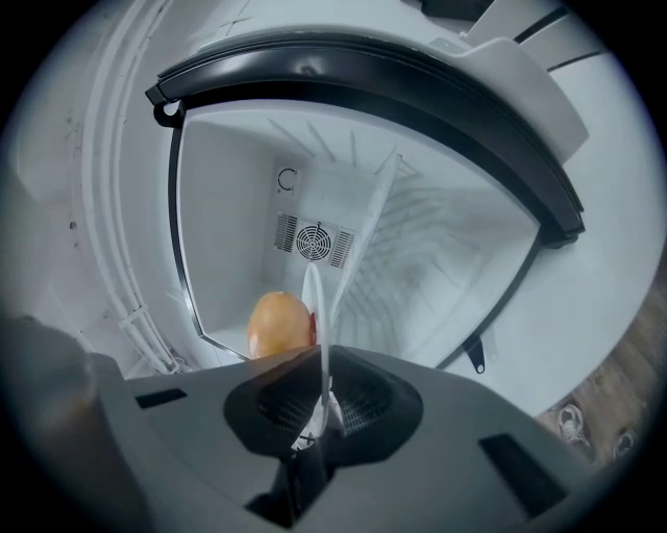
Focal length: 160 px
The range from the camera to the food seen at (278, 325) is 12.7cm.
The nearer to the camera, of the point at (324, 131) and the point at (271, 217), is the point at (324, 131).
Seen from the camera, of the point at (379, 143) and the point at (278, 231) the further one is the point at (278, 231).
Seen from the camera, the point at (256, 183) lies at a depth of 26.8cm.
